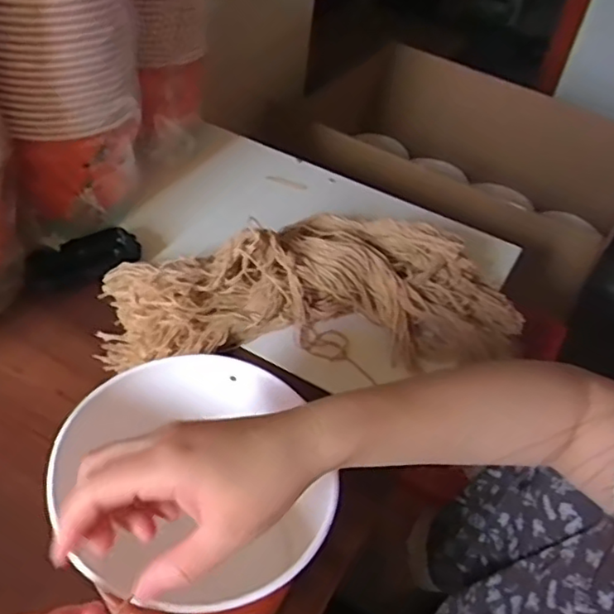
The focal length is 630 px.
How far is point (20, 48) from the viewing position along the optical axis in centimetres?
54.6

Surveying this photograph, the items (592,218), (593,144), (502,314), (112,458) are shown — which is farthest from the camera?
(592,218)

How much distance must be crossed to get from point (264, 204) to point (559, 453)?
55.8 centimetres

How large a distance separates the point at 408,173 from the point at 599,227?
2.553 feet

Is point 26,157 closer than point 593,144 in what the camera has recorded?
Yes

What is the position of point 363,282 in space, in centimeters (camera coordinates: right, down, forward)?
(5.9, -2.5, 65.1)

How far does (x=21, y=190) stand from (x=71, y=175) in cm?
5.4

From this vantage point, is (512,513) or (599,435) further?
(512,513)

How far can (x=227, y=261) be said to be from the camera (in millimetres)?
602

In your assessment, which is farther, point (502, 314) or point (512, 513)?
point (502, 314)

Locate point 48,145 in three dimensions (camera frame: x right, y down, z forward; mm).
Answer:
(-255, -159, 620)

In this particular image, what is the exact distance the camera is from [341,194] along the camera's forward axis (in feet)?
2.90

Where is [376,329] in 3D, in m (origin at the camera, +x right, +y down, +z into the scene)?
(0.074, 0.024, 0.663)

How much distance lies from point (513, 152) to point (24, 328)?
1343 mm

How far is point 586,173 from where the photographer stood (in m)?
1.55

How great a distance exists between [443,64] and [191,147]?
0.98 meters

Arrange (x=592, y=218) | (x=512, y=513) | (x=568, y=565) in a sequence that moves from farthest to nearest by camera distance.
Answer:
(x=592, y=218) → (x=512, y=513) → (x=568, y=565)

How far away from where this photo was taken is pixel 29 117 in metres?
0.59

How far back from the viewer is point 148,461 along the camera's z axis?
0.29 meters

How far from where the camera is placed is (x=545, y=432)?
381 millimetres

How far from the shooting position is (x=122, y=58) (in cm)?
60.6

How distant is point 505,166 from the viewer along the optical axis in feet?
5.45

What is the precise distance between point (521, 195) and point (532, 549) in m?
1.33
